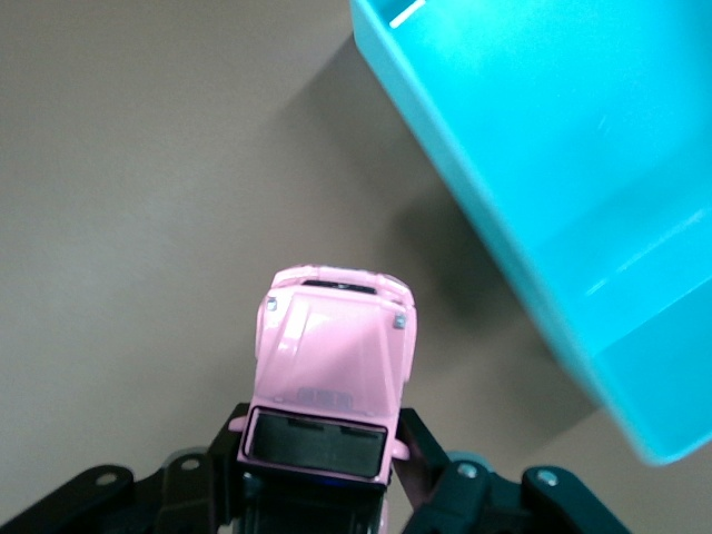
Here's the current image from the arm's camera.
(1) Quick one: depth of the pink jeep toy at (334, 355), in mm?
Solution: 132mm
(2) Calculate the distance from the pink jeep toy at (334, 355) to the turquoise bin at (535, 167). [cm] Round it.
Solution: 23cm
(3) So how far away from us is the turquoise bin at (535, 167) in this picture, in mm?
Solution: 300mm
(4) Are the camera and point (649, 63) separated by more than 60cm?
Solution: no
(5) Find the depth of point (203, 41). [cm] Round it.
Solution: 27cm
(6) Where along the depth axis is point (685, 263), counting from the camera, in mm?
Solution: 323mm
